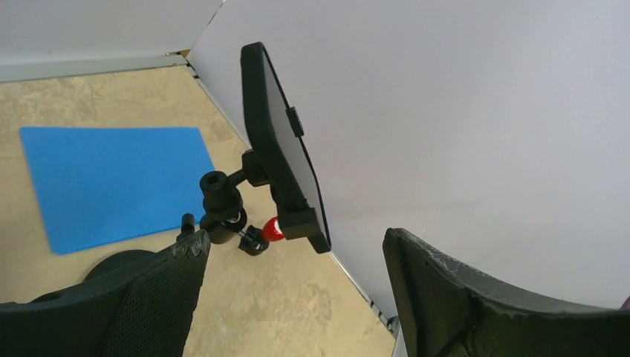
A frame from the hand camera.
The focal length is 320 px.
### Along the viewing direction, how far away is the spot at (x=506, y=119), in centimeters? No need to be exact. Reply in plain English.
I'd say 48 centimeters.

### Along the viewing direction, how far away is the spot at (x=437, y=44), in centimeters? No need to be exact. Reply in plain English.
I'd say 48 centimeters.

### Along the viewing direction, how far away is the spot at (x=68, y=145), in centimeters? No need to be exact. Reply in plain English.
I'd say 39 centimeters.

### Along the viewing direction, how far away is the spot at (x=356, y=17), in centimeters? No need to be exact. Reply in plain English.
I'd say 51 centimeters.

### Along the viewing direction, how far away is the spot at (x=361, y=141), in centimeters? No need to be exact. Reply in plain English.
I'd say 59 centimeters.

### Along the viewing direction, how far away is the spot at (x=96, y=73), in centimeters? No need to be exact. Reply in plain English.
I'd say 47 centimeters.

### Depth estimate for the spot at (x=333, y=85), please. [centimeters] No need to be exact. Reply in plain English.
That's 57 centimeters.

